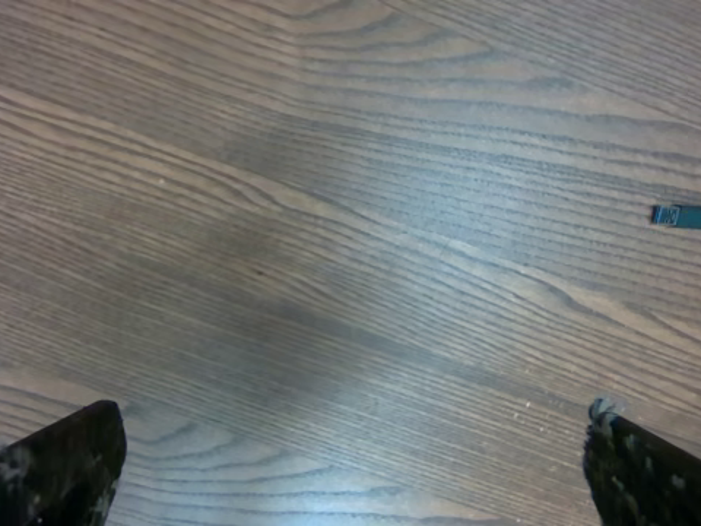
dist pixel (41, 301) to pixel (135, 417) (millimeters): 93
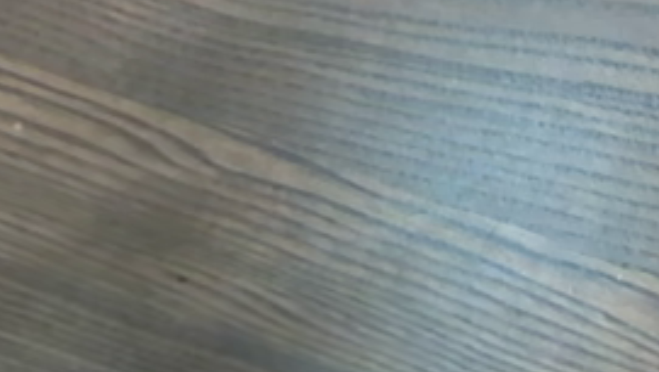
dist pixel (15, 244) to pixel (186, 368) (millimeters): 78
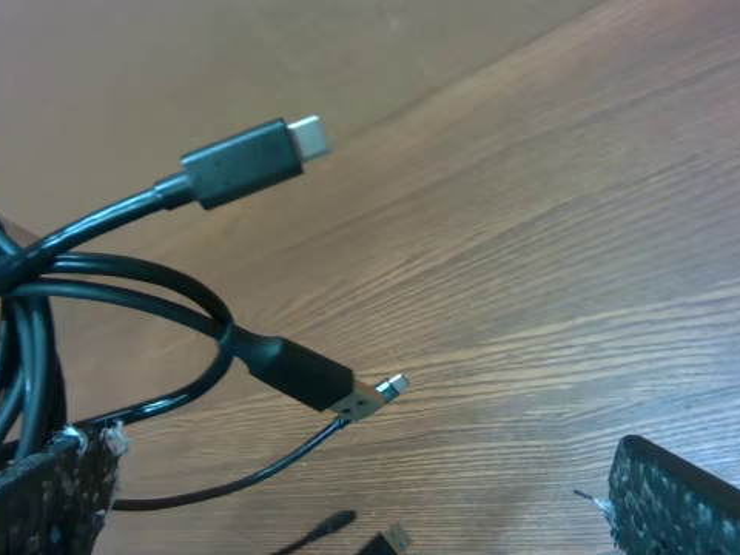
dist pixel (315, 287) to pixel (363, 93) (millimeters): 272
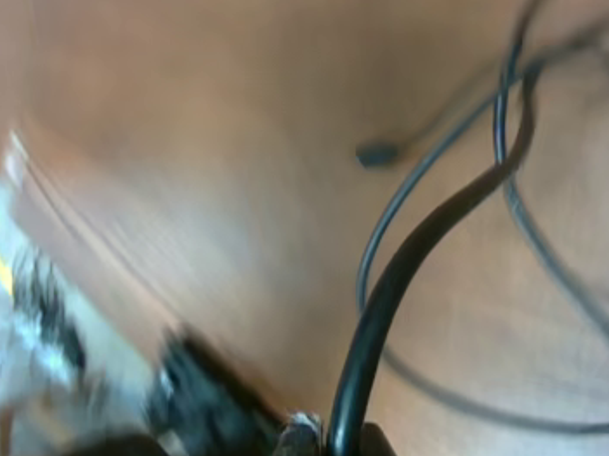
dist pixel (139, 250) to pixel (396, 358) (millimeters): 304
